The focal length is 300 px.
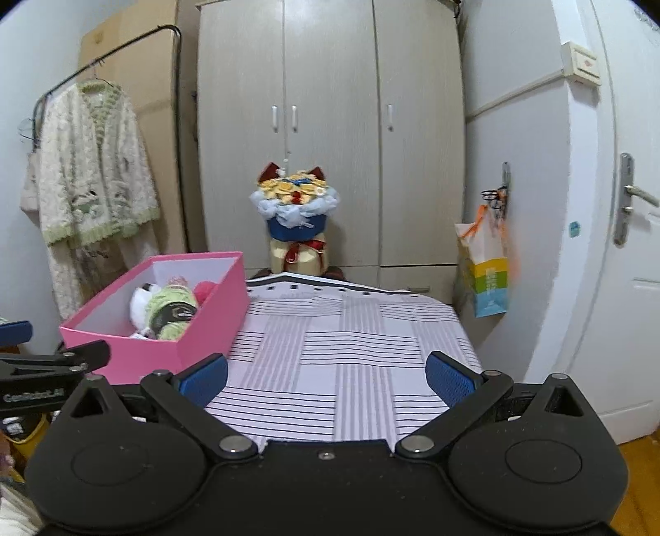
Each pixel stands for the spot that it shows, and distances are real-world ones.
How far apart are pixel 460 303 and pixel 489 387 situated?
4.280 feet

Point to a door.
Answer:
[631,248]

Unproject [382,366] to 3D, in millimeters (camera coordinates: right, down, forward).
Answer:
(80, 116, 426)

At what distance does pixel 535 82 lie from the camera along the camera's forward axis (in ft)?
1.668

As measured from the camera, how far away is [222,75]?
0.940m

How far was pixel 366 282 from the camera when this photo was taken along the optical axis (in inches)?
50.11

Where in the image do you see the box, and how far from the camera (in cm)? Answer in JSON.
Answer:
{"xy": [165, 330], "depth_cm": 33.2}

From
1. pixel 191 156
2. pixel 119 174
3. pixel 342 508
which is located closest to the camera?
pixel 342 508

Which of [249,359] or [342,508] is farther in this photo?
[249,359]

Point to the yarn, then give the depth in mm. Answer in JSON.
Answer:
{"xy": [171, 311], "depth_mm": 357}

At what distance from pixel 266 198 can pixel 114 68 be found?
47.03 inches

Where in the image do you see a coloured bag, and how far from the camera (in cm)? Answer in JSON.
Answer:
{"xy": [486, 272], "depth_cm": 76.4}

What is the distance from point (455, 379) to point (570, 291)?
0.700 metres

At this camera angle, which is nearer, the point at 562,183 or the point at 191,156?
the point at 562,183

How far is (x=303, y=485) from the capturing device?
0.152 ft

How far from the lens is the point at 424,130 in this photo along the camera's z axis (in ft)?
3.382

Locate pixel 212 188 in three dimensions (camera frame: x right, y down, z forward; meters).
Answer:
(-0.451, -0.383, 1.117)

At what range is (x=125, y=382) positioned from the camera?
313 mm

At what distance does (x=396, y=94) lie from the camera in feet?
3.209

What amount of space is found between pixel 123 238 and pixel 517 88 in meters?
1.576

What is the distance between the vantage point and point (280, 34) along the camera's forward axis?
87.6cm
